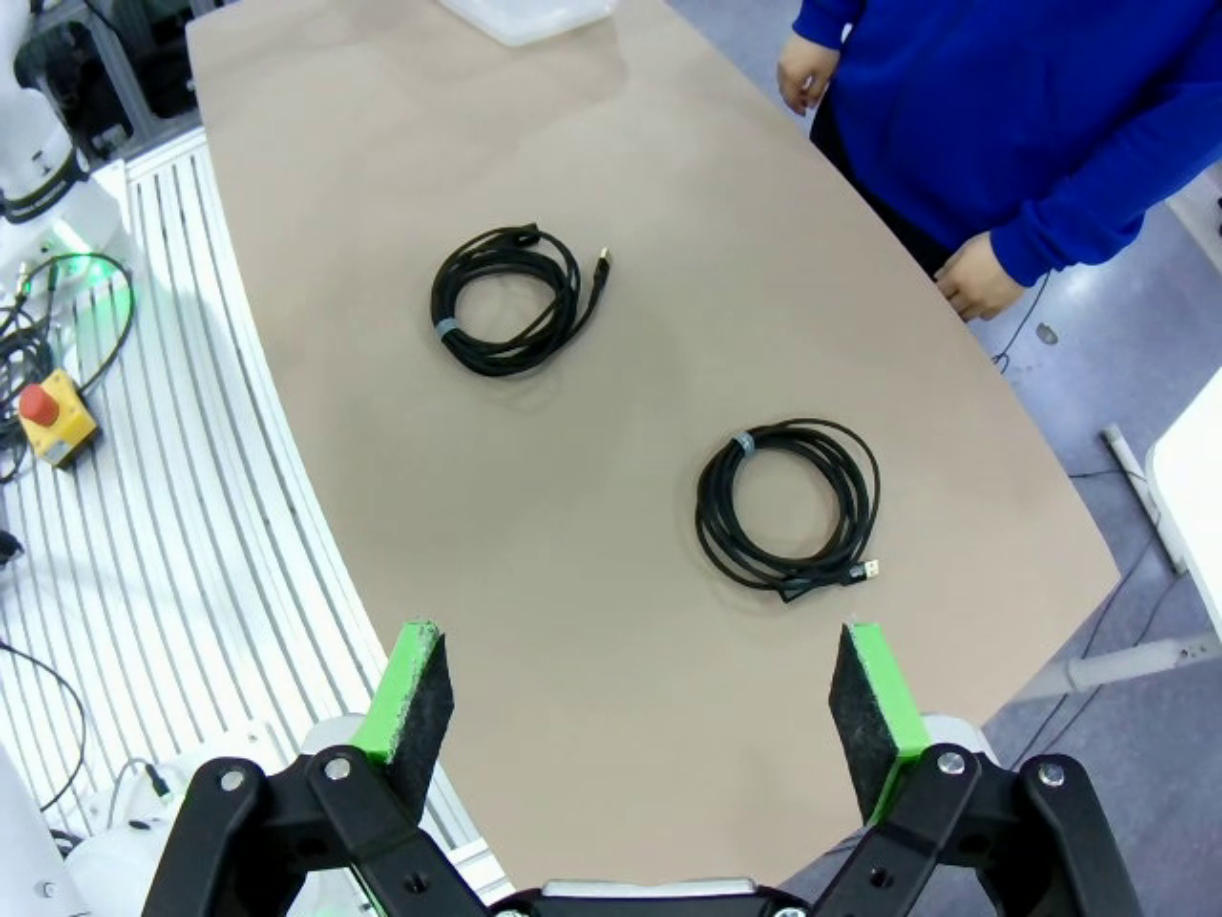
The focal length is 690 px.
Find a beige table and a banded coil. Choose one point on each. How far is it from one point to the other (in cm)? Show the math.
Beige table: at (384, 155), depth: about 61.4 cm
Banded coil: at (556, 287), depth: about 56.2 cm
Offset across the image: about 24.3 cm
Depth offset = 61.4 - 56.2 = 5.2 cm
Straight-line distance = sqrt(offset across the image^2 + depth offset^2) = sqrt(24.3^2 + 5.2^2) = 24.9 cm
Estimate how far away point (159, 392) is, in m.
0.65
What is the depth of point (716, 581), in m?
0.50
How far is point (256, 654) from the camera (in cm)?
57.2
